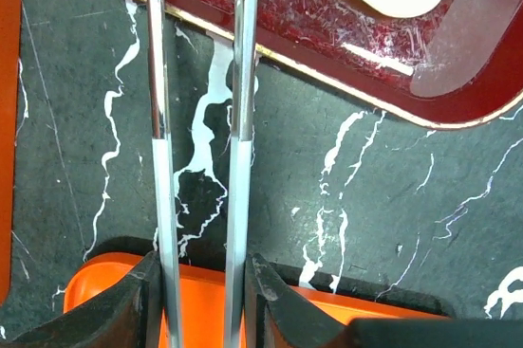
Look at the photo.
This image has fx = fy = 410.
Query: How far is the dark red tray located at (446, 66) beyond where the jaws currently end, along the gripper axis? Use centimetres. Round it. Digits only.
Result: 5
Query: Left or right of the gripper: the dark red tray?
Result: right
